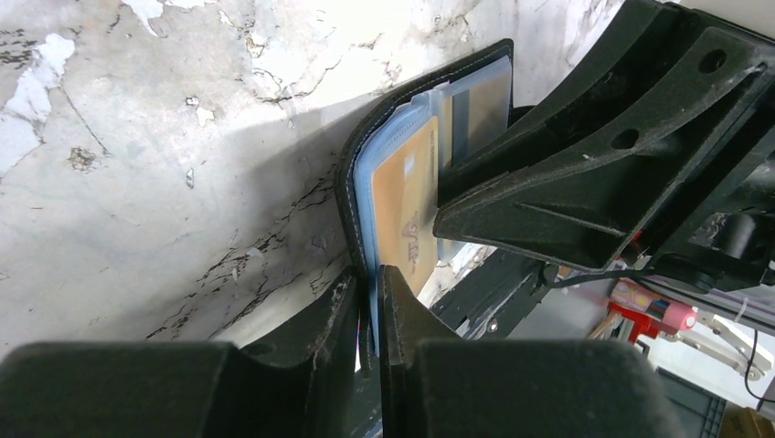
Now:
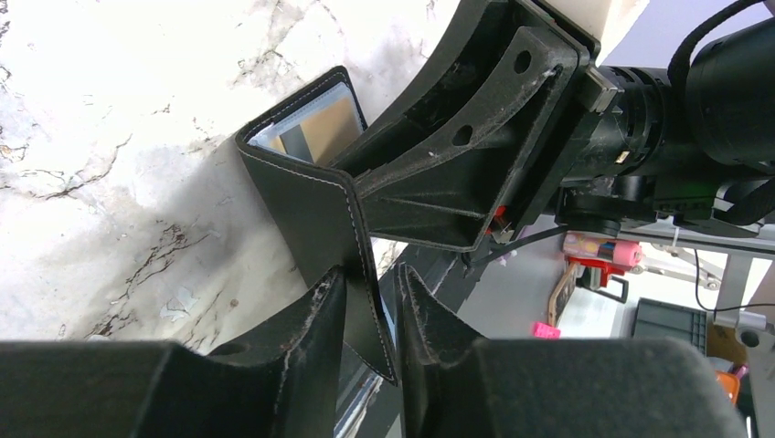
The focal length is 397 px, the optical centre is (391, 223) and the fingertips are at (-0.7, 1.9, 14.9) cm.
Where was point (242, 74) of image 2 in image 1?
[434, 31]
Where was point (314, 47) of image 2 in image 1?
[493, 23]
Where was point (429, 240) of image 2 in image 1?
[556, 257]
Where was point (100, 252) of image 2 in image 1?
[283, 168]
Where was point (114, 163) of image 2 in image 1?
[319, 85]
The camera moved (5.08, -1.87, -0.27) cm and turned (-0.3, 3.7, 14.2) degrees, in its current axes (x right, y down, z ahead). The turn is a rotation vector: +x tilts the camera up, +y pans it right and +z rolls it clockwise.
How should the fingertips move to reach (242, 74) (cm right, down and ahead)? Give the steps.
Match in image 1: (434, 31)
Lens distortion: small
Corrected for the turn = (434, 31) rotated by (0.3, -3.7, -14.2) degrees = (360, 27)
Parallax in x = 360 - 242 = 118 px
Pixels from centre = 360 - 391 = -31 px
Depth = (focal length × move right - pixels from centre × move ahead) / parallax = (397 × 5.08 - (-31) × (-0.27)) / 118 = (2016.76 - 8.37) / 118 = 2008.39 / 118 = 17.0 cm
Right of the camera = (x - centre x) × depth / focal length = (242 - 391) × 17.0 / 397 = -6.4 cm
Down from the camera = (y - centre y) × depth / focal length = (74 - 223) × 17.0 / 397 = -6.4 cm
From the fingertips = (right, down, depth) - fingertips = (-6.4, -6.4, 17.0) - (-0.7, 1.9, 14.9) = (-5.7, -8.3, 2.1) cm
Between the fingers? no
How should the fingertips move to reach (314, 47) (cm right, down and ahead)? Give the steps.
Match in image 1: (493, 23)
Lens distortion: small
Corrected for the turn = (493, 23) rotated by (0.3, -3.7, -14.2) degrees = (415, 7)
Parallax in x = 415 - 314 = 101 px
Pixels from centre = 415 - 391 = 24 px
Depth = (focal length × move right - pixels from centre × move ahead) / parallax = (397 × 5.08 - 24 × (-0.27)) / 101 = (2016.76 - (-6.48)) / 101 = 2023.24 / 101 = 20.0 cm
Right of the camera = (x - centre x) × depth / focal length = (314 - 391) × 20.0 / 397 = -3.9 cm
Down from the camera = (y - centre y) × depth / focal length = (47 - 223) × 20.0 / 397 = -8.9 cm
From the fingertips = (right, down, depth) - fingertips = (-3.9, -8.9, 20.0) - (-0.7, 1.9, 14.9) = (-3.2, -10.8, 5.1) cm
Between the fingers? no
